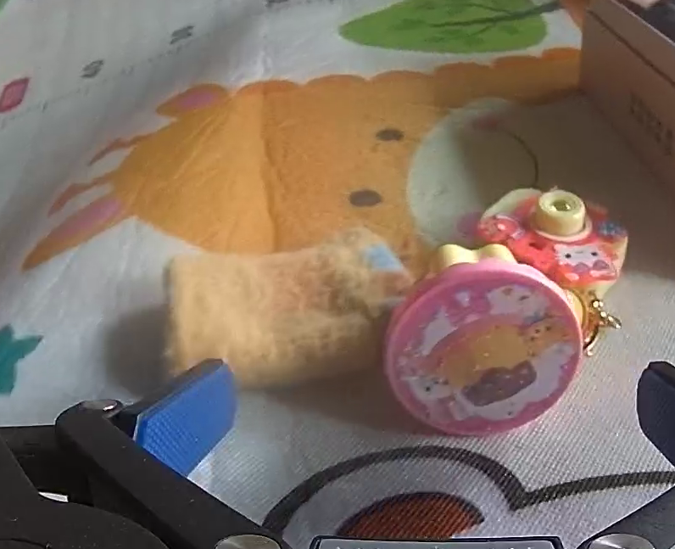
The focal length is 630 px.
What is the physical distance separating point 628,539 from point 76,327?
0.21 metres

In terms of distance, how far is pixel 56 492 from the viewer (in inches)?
3.51

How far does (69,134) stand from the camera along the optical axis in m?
0.51

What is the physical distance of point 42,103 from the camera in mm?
561

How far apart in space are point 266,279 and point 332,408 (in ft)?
0.17

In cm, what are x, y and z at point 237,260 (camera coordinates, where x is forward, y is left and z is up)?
(22.7, 3.6, 0.5)

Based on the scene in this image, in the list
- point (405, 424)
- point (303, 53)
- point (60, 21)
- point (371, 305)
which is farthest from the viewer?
point (60, 21)

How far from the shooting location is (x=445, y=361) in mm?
171

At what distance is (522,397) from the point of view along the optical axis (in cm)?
17.4

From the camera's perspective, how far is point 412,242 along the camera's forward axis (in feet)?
0.84

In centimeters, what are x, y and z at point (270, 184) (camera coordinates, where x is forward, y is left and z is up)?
(30.0, 3.2, 4.2)

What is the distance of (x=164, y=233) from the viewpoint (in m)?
0.27

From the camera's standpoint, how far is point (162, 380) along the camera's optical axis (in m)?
0.21

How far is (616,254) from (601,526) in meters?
0.10

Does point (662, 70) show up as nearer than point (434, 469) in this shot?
No

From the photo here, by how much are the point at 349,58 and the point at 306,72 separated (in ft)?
0.12

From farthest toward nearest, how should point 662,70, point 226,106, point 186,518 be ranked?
point 226,106 → point 662,70 → point 186,518

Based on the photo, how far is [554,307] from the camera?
161mm

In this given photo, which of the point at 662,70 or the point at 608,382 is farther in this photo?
the point at 662,70

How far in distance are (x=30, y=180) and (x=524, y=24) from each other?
1.362 ft

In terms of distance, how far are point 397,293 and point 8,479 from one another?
0.15 meters

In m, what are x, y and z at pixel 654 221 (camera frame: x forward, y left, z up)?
(0.249, -0.136, 0.021)

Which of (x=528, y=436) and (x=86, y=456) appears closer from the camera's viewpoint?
(x=86, y=456)
